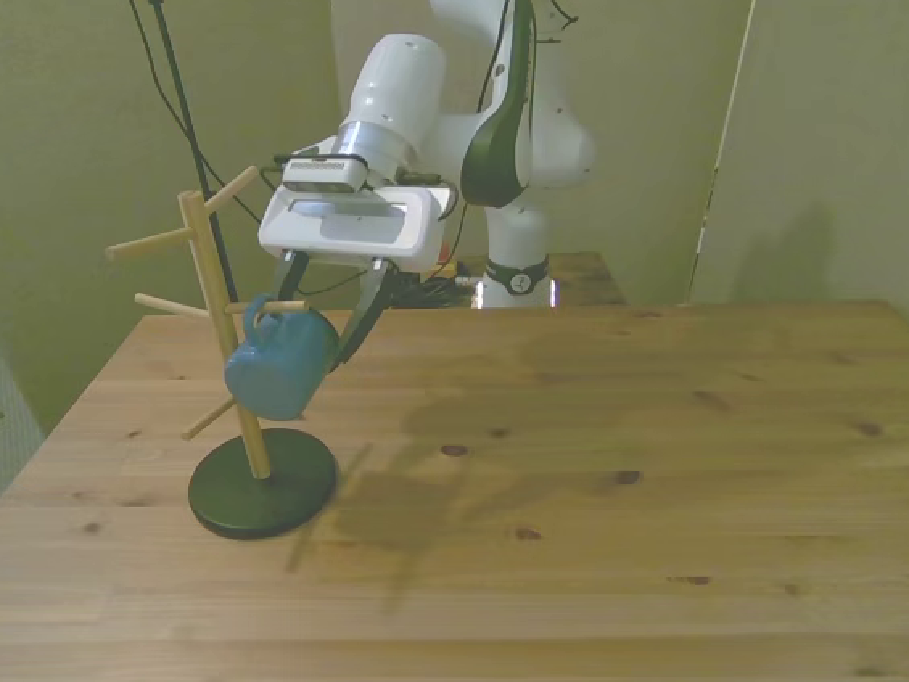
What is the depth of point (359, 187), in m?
0.60
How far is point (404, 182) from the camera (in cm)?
60.9
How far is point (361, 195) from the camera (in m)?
0.61
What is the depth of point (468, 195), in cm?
68.4
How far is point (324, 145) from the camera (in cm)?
62.4
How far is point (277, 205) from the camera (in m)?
0.65
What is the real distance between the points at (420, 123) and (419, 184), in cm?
7.5
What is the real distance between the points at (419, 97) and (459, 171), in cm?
8.8
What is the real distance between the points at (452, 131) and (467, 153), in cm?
3.3
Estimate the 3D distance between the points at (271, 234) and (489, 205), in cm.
23.6
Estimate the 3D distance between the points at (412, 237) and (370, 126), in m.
0.12
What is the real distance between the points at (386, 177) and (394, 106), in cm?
7.3
